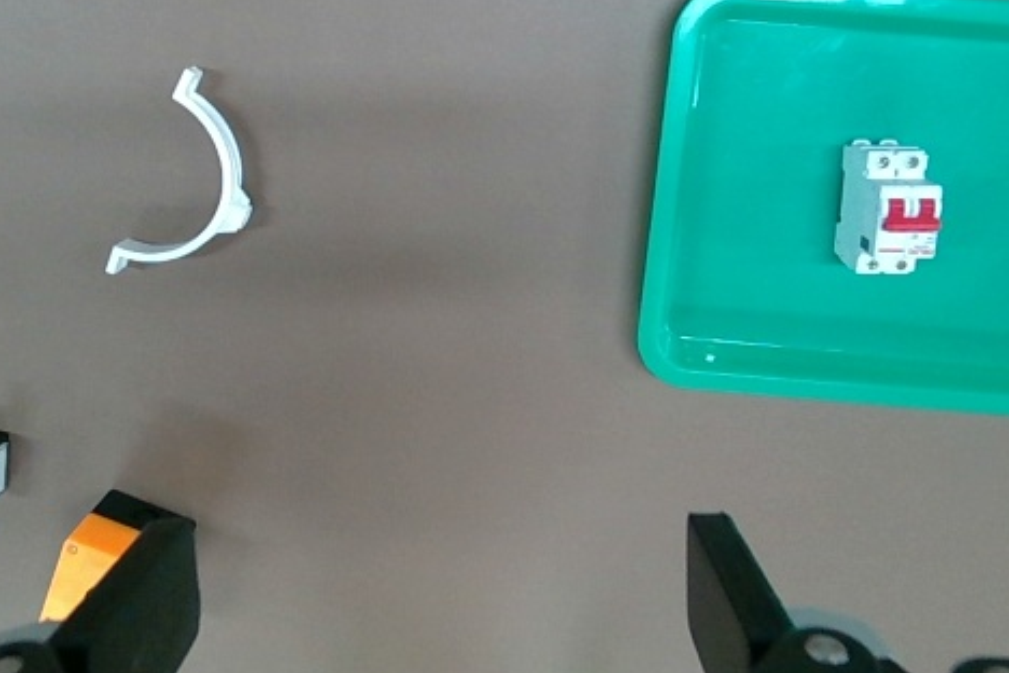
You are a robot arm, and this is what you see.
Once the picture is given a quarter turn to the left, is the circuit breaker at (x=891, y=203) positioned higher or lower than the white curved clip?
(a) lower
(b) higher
b

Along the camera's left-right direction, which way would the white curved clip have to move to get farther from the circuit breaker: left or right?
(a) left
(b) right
a

